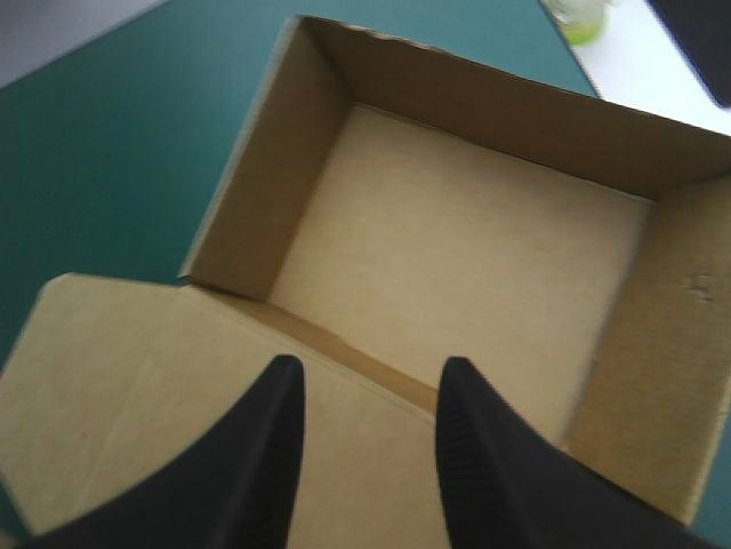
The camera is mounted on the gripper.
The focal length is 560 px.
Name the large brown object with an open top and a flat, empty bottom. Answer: A cardboard box
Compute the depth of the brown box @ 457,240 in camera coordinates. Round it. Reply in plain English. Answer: 41 centimetres from the camera.
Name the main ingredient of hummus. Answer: Chickpeas
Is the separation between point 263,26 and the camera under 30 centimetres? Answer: nope
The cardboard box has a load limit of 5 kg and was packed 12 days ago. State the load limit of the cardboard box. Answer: The load limit of the cardboard box is 5 kg.
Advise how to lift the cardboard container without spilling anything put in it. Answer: Support it from underneath and keep it level, with the open side facing up.
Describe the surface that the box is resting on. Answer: A dark green, flat surface
